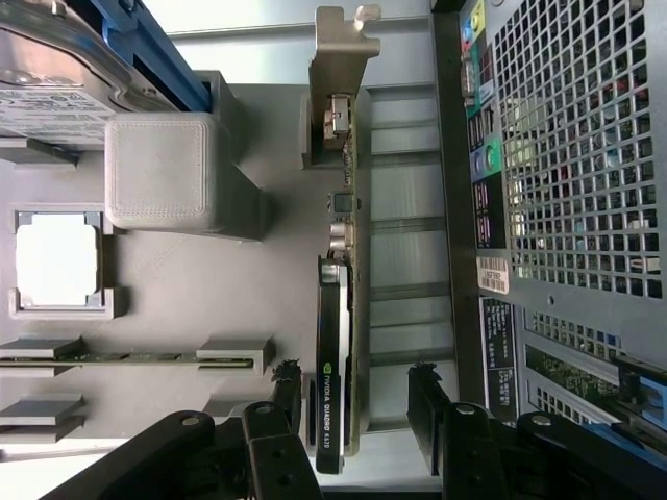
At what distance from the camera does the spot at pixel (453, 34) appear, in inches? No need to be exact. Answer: Approx. 9 in.
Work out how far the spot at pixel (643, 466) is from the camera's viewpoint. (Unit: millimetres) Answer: Approx. 79 mm.
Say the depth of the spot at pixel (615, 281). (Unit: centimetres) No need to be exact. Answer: Approx. 12 cm.
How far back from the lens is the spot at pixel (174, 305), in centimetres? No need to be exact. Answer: Approx. 24 cm.
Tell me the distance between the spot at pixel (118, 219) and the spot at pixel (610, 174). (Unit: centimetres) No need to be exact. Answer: Approx. 14 cm.
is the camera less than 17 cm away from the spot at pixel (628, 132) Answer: Yes.
